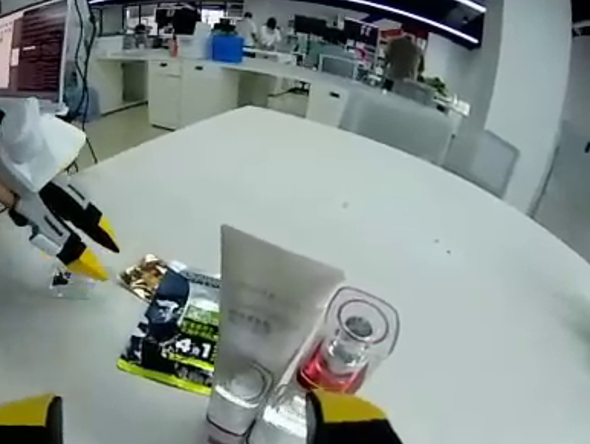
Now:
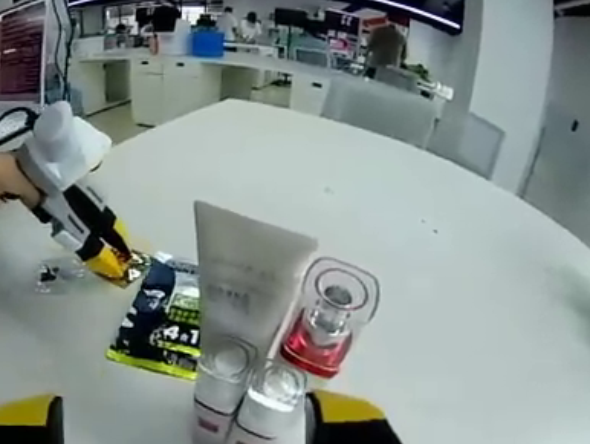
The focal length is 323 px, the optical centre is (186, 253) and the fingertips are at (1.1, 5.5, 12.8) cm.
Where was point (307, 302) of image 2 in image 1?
[328, 331]
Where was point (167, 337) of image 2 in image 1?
[178, 349]
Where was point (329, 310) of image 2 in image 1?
[349, 341]
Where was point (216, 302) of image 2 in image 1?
[236, 326]
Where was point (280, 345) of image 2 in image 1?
[296, 371]
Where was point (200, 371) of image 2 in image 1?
[215, 392]
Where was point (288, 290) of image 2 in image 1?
[309, 318]
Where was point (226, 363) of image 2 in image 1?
[243, 387]
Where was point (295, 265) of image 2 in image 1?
[319, 295]
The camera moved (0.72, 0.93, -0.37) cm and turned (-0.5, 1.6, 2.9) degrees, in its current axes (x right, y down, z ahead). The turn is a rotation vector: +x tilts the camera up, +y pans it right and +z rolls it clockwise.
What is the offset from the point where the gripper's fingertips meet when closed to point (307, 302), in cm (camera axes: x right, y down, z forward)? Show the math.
Same point in image 1: (328, 331)
Lens distortion: too large to triangulate
Depth ≈ 14.5 cm
Right of the camera ≈ 5.8 cm
Down from the camera ≈ 2.3 cm
From the fingertips = (right, down, depth) - fingertips = (5.8, 2.3, 14.5) - (1.1, 5.5, 12.8) = (4.7, -3.2, 1.7) cm
Between the fingers? no
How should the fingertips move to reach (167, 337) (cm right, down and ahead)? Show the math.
Same point in image 1: (178, 349)
Lens distortion: too large to triangulate
Depth ≈ 30.9 cm
Right of the camera ≈ -1.9 cm
Down from the camera ≈ 8.2 cm
From the fingertips = (right, down, depth) - fingertips = (-1.9, 8.2, 30.9) - (1.1, 5.5, 12.8) = (-3.0, 2.7, 18.1) cm
Between the fingers? no
